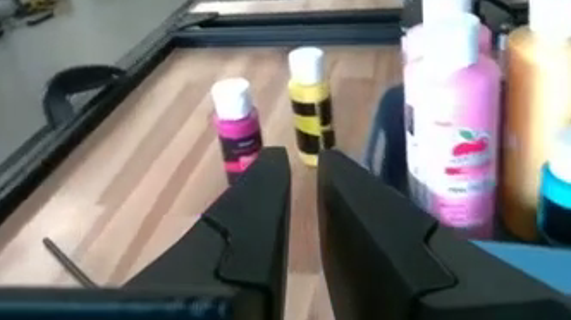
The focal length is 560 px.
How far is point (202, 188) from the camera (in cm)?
47.3
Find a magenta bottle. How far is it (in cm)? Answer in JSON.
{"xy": [231, 92], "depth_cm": 40.7}
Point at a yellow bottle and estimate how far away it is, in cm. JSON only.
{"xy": [554, 49], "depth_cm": 30.0}
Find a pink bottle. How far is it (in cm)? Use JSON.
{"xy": [456, 76], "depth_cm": 28.5}
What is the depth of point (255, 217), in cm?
7.5
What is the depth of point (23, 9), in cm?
417.0
